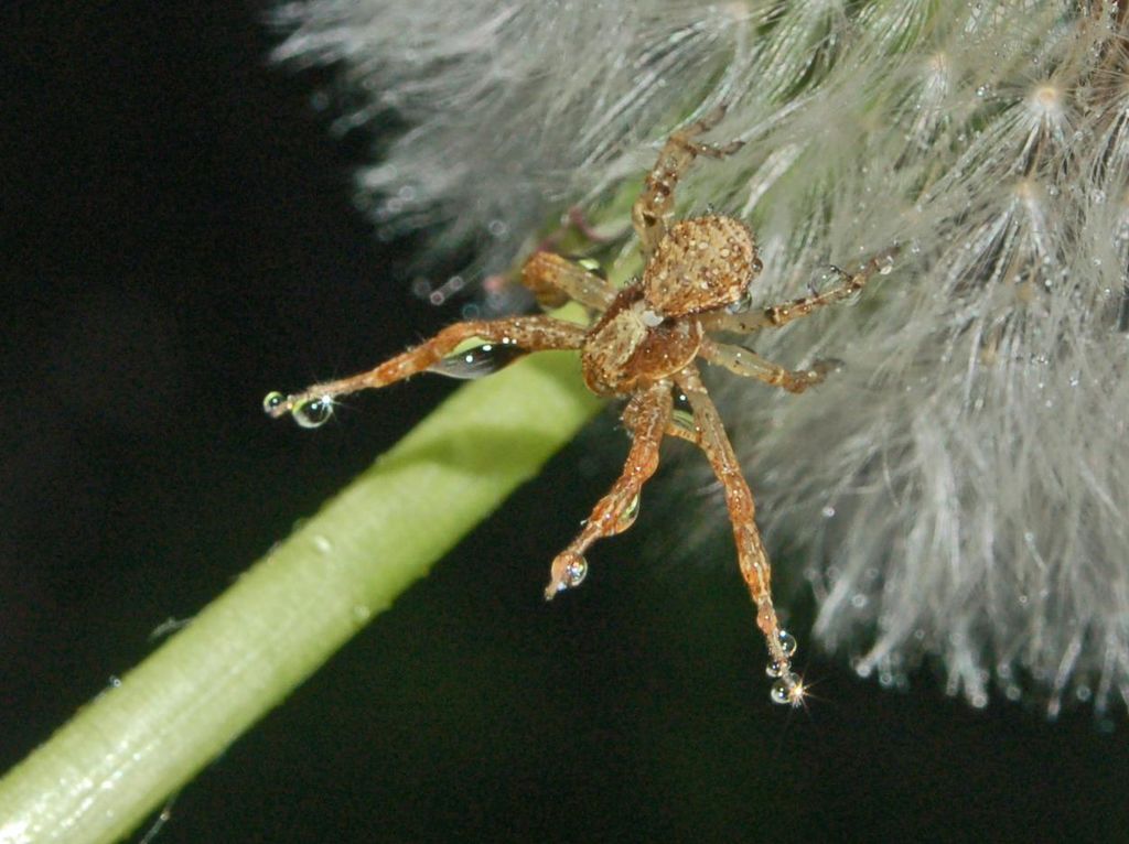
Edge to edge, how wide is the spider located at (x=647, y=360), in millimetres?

approx. 12 mm

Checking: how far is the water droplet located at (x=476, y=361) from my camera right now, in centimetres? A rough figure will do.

approx. 6 cm

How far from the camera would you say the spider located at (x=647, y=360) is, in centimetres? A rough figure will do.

approx. 6 cm

